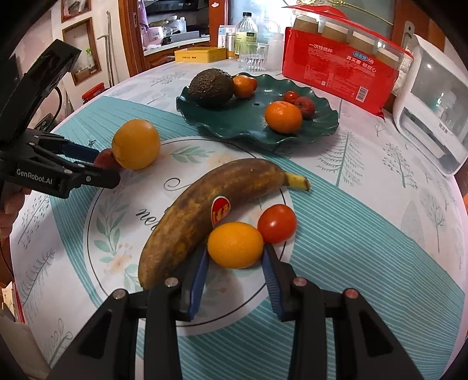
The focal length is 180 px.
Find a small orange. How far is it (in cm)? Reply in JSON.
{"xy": [235, 245], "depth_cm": 10.3}
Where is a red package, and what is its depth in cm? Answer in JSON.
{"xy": [336, 70], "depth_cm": 27.7}
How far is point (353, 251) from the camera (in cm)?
12.8
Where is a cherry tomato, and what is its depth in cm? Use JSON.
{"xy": [277, 223], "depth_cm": 11.6}
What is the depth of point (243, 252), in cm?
10.3
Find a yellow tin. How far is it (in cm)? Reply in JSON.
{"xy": [200, 54], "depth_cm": 44.3}
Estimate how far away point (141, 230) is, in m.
0.135
